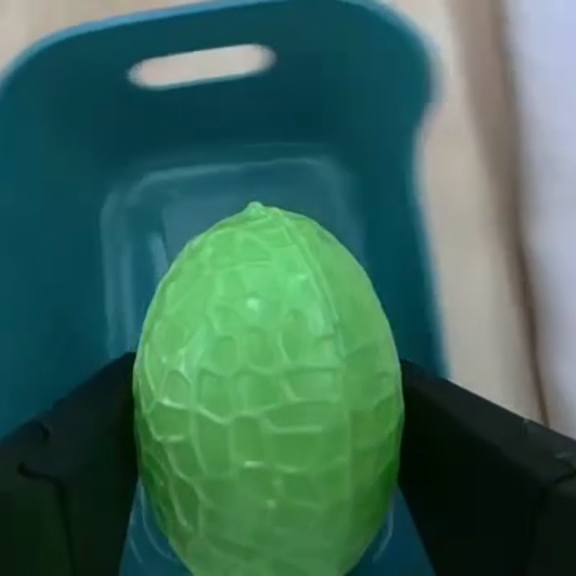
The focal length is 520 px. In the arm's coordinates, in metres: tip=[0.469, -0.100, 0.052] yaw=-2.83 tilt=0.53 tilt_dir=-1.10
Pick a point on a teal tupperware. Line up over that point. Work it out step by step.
Teal tupperware: at (36, 208)
Where the gripper would land: (271, 383)
Gap right in the picture ≈ -0.057 m
Gap up in the picture ≈ 0.044 m
Picture right, in the arm's axes = (cos(yaw), sin(yaw)) = (cos(-2.83), sin(-2.83)) = (-0.952, -0.307)
Picture up, in the arm's axes = (-sin(yaw), cos(yaw)) = (0.307, -0.952)
Move = gap right × picture right + gap up × picture up = -0.057 × (-0.952, -0.307) + 0.044 × (0.307, -0.952) = (0.068, -0.024) m
Goal = tip + move = (0.469, -0.100) + (0.068, -0.024) = (0.537, -0.124) m
Length of the move = √(0.068² + (-0.024)²) = 0.072 m
Lined up before moving (within 0.02 m)? 0.072 ≥ 0.02, so no
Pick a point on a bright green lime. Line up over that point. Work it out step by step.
Bright green lime: at (266, 392)
Where the gripper would land: (271, 383)
Gap right in the picture ≈ -0.001 m
Gap up in the picture ≈ -0.002 m
Picture right, in the arm's axes = (cos(yaw), sin(yaw)) = (cos(-2.83), sin(-2.83)) = (-0.952, -0.307)
Picture up, in the arm's axes = (-sin(yaw), cos(yaw)) = (0.307, -0.952)
Move = gap right × picture right + gap up × picture up = -0.001 × (-0.952, -0.307) + (-0.002) × (0.307, -0.952) = (0.000, 0.002) m
Goal = tip + move = (0.469, -0.100) + (0.000, 0.002) = (0.469, -0.098) m
Length of the move = √(0.000² + 0.002²) = 0.002 m
Lined up before moving (within 0.02 m)? 0.002 < 0.02, so yes
